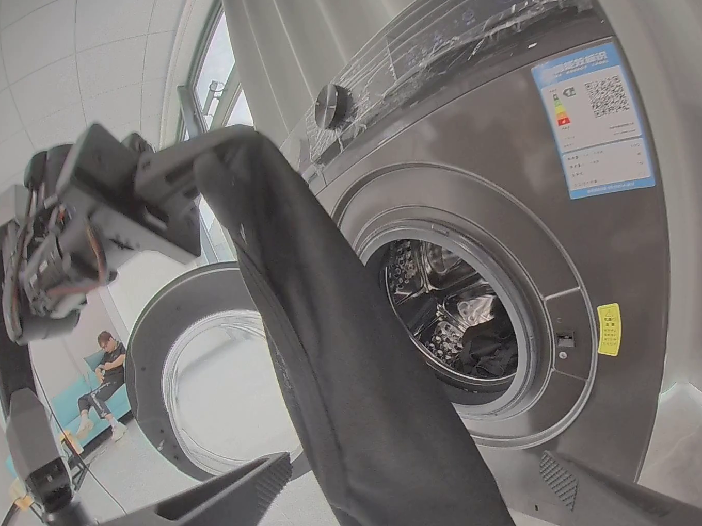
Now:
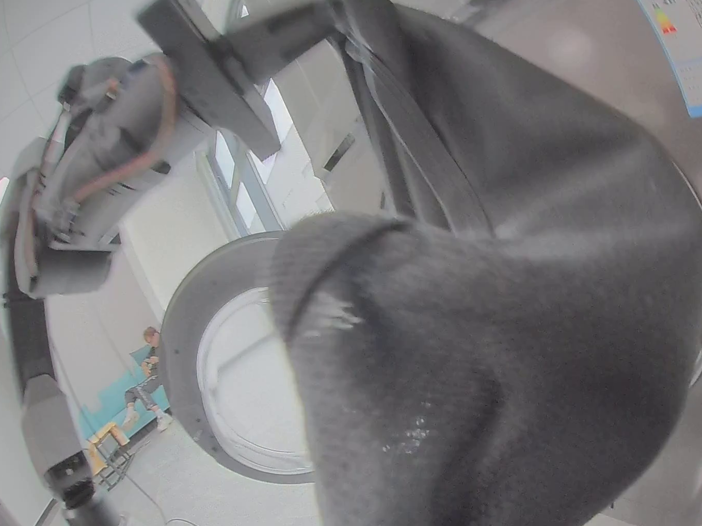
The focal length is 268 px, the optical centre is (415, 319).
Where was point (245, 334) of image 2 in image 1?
[206, 354]
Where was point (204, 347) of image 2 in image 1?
[169, 365]
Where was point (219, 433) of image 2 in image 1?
[183, 444]
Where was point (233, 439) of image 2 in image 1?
[194, 448]
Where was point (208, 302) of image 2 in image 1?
[173, 325]
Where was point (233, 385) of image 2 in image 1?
[194, 400]
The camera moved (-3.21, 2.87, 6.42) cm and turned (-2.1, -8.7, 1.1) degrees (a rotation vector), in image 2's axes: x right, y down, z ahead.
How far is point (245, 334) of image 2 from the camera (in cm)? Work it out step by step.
Same point in image 1: (206, 354)
Lens distortion: too large to triangulate
Depth by eye ≈ 36.6 cm
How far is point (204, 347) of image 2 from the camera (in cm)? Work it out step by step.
Same point in image 1: (169, 365)
Lens distortion: too large to triangulate
Depth by eye ≈ 34.6 cm
